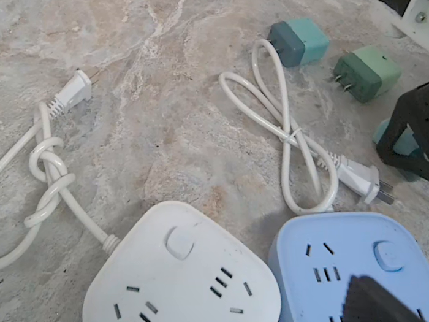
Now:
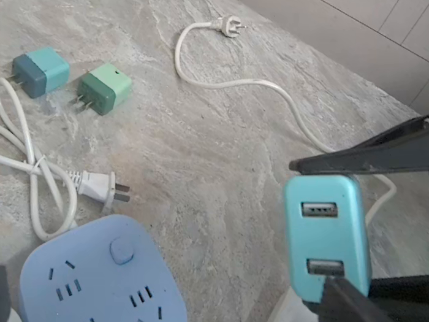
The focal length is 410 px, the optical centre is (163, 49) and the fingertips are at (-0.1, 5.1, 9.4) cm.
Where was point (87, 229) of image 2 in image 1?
[347, 219]
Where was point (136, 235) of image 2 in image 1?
[406, 247]
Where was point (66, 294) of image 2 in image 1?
[324, 277]
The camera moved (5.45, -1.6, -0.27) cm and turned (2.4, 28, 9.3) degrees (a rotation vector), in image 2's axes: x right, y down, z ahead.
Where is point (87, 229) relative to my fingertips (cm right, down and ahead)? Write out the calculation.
In image 1: (347, 219)
Lens distortion: small
Corrected for the turn = (347, 219) rotated by (-2.4, -28, -9.3) degrees = (161, 208)
Shift in x = 161 - 87 = 74 px
Pixels from centre = 161 - 163 = -2 px
Depth = (focal length * move right - pixels from centre * move ahead) / shift = (410 * 5.45 - (-2) * (-0.27)) / 74 = (2234.5 - 0.54) / 74 = 2233.96 / 74 = 30.2 cm
Right of the camera: about -5.6 cm
Down from the camera: about 12.3 cm
From the fingertips = (right, down, depth) - fingertips = (-5.6, 12.3, 30.2) - (-0.1, 5.1, 9.4) = (-5.5, 7.2, 20.8) cm
Between the fingers? no
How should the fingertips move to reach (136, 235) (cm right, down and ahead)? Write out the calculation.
In image 1: (406, 247)
Lens distortion: small
Corrected for the turn = (406, 247) rotated by (-2.4, -28, -9.3) degrees = (210, 215)
Shift in x = 210 - 136 = 74 px
Pixels from centre = 210 - 163 = 47 px
Depth = (focal length * move right - pixels from centre * move ahead) / shift = (410 * 5.45 - 47 * (-0.27)) / 74 = (2234.5 - (-12.69)) / 74 = 2247.19 / 74 = 30.4 cm
Right of the camera: about -2.0 cm
Down from the camera: about 12.8 cm
From the fingertips = (right, down, depth) - fingertips = (-2.0, 12.8, 30.4) - (-0.1, 5.1, 9.4) = (-1.9, 7.7, 21.0) cm
Between the fingers? no
